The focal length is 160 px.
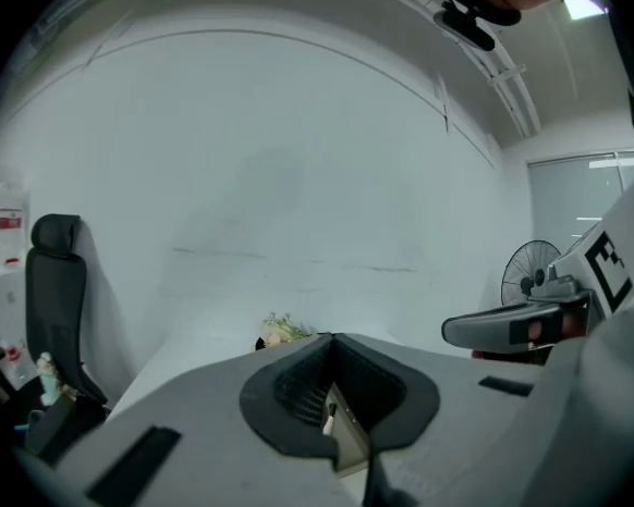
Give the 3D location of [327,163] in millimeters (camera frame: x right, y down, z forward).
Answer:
(36, -345, 583)

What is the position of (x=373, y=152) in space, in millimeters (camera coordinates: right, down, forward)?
(241, -446, 631)

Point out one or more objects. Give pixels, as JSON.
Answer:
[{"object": "marker", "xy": [328, 415]}]

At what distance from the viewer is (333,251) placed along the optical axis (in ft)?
2.025

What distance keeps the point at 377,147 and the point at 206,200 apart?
722mm

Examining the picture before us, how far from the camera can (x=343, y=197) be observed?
2.004ft

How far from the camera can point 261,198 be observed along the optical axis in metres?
0.534

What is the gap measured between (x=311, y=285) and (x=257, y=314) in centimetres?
22.1

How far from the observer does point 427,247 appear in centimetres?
75.6

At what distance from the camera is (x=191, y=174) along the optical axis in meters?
0.461

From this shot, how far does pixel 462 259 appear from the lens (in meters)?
0.868

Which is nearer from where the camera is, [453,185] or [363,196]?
[363,196]

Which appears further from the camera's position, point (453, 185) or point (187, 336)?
point (453, 185)

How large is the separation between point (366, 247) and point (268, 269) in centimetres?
39.1

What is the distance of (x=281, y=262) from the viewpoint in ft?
1.859

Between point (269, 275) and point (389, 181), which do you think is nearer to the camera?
point (269, 275)

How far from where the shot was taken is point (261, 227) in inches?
21.31

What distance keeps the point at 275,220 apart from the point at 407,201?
2.002 feet
